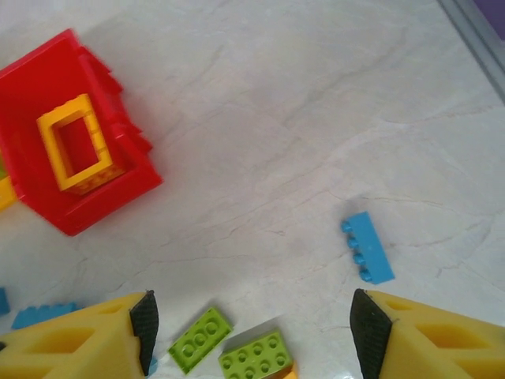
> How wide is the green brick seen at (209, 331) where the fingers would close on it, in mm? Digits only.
31
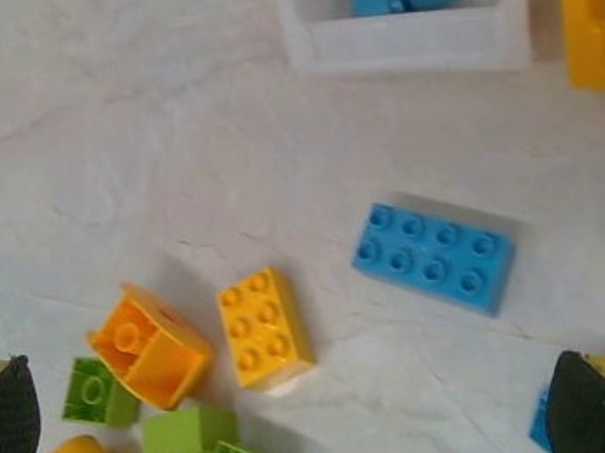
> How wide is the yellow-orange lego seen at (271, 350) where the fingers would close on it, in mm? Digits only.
36
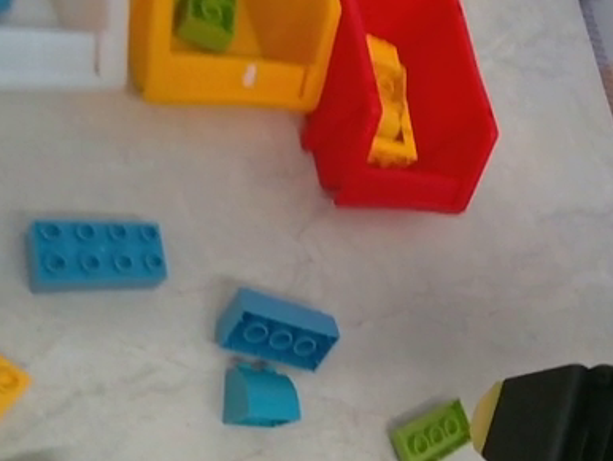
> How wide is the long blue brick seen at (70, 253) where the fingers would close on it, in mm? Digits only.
34
